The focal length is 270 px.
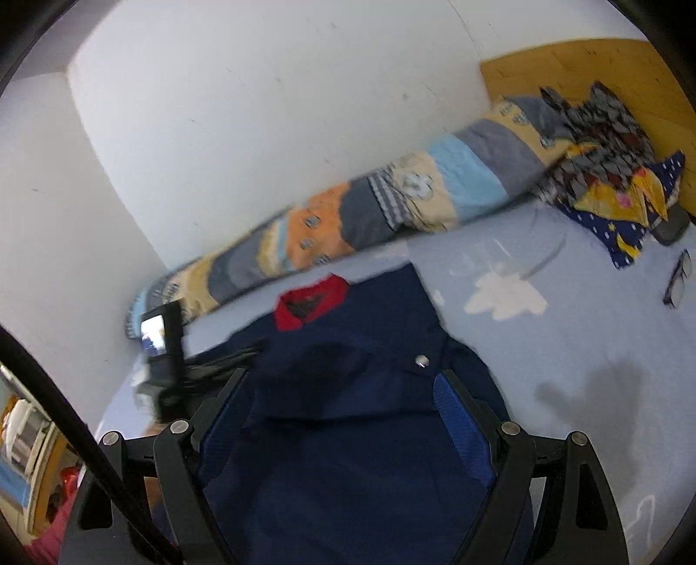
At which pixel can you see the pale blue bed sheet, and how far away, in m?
(566, 347), 0.283 m

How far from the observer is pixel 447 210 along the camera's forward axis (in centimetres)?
57.8

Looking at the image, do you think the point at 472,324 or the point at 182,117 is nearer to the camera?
the point at 472,324

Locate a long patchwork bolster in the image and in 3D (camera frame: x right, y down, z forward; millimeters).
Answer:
[370, 209], at (60, -216, 618)

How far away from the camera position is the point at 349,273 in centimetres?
64.7

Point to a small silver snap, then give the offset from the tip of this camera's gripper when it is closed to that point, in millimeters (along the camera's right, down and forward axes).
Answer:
(421, 360), offset (107, 50, 237)

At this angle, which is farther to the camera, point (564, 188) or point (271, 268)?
point (271, 268)

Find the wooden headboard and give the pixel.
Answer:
(587, 65)

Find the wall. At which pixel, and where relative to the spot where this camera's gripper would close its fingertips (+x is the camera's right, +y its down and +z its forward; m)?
(261, 109), offset (-0.350, -0.825, 0.742)

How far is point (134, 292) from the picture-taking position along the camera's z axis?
1064mm

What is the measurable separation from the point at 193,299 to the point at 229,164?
0.63 metres

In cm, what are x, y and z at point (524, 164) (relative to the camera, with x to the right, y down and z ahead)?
(40.7, -30.6, 45.3)

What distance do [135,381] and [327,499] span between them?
3.243ft

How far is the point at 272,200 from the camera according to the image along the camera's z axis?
115.4 cm

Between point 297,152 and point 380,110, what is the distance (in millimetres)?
400

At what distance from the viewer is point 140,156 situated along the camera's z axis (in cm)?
89.6

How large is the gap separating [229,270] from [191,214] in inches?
26.30

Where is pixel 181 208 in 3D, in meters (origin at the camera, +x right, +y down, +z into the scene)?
(-0.835, -0.460, 1.127)

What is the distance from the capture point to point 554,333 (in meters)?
0.31

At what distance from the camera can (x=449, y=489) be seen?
23.0 centimetres

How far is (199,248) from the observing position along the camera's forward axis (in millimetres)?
1290

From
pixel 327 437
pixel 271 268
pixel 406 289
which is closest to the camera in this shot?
pixel 327 437
